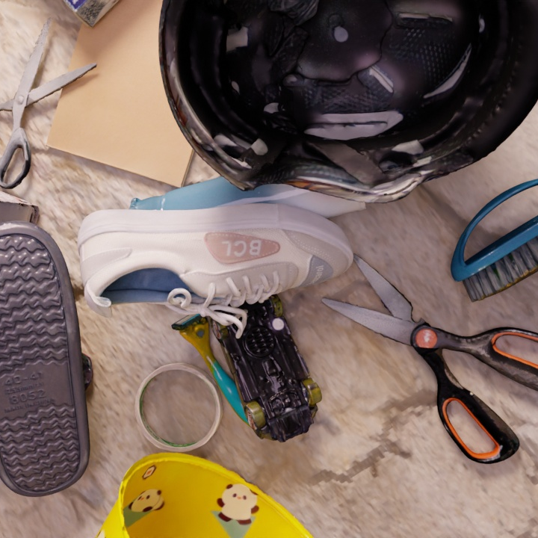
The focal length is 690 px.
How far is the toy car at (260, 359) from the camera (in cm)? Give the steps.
Edges: (243, 305), (300, 434)
Actual span across the view ~ 13.0 cm
Span in pixels = sqrt((300 - 243)**2 + (434 - 305)**2) = 141 px
Distance = focal length * actual span / span in pixels = 690 * 13.0 / 141 = 63.6 cm
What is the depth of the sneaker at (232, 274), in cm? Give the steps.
Edges: (81, 274), (353, 262)
Actual span across the view ~ 22.8 cm
Span in pixels = sqrt((353 - 81)**2 + (274 - 262)**2) = 272 px
Distance = focal length * actual span / span in pixels = 690 * 22.8 / 272 = 57.8 cm
